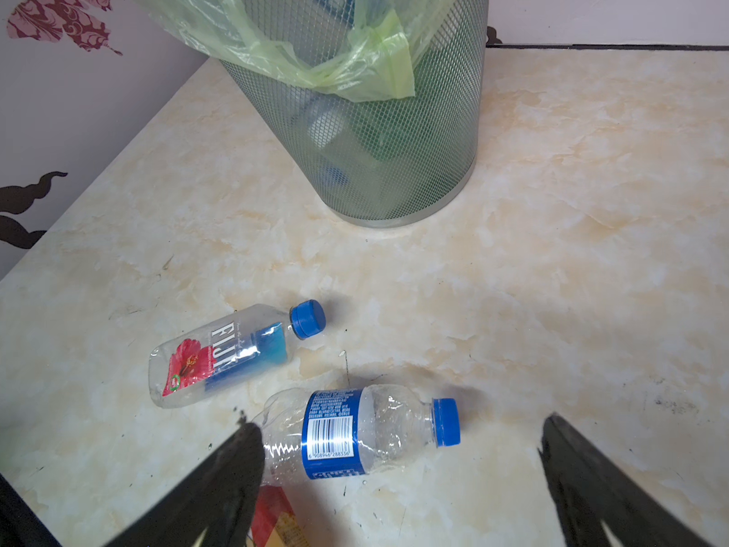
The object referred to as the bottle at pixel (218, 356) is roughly 16.7 cm long.
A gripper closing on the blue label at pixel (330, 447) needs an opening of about 4.1 cm.
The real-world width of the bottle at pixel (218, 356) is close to 5.7 cm.
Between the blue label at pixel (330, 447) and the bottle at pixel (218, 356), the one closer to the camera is the blue label.
